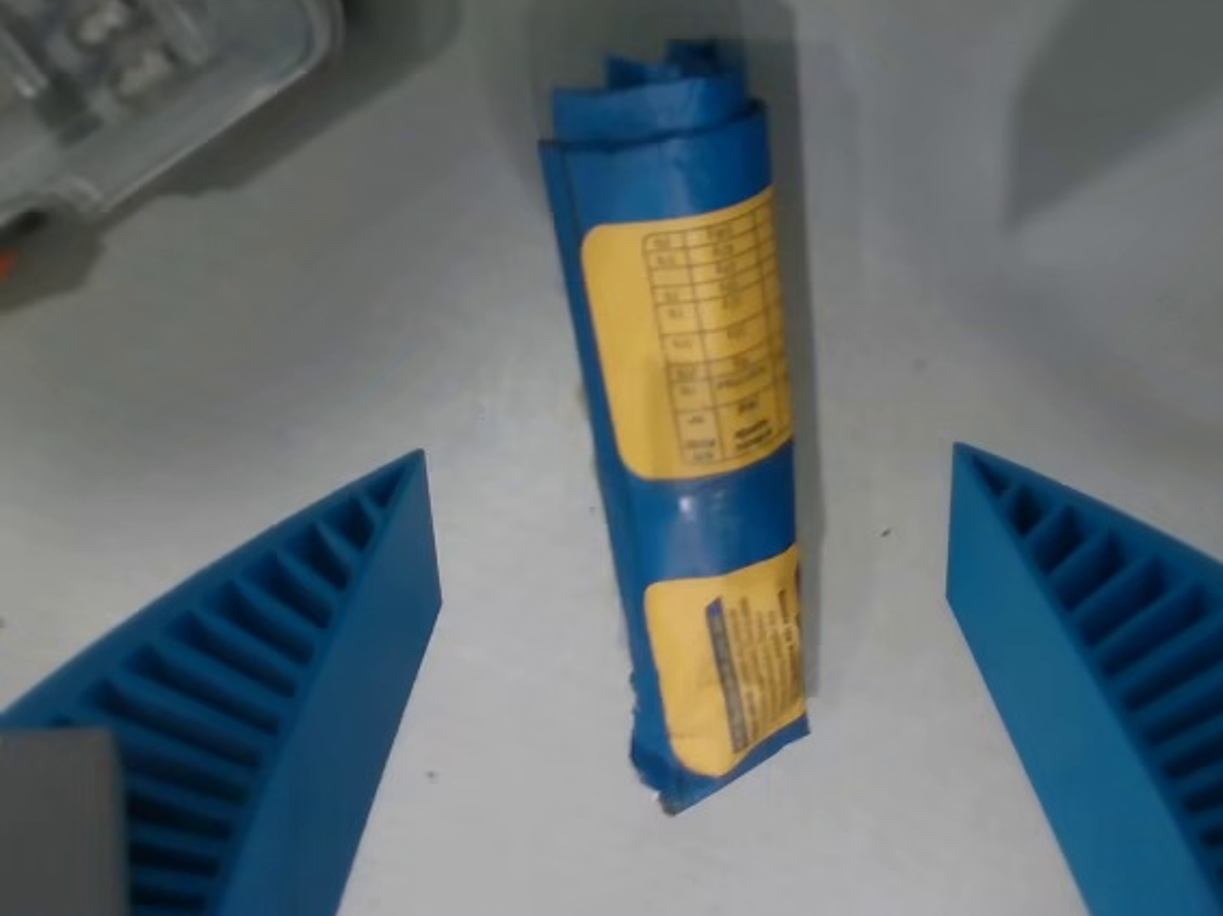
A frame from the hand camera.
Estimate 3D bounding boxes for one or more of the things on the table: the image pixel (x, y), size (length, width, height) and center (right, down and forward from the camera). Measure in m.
- rolled blue wrapper: [656, 176]; [0.146, 0.039, 0.029]; [0.016, -0.002, 0.253] m

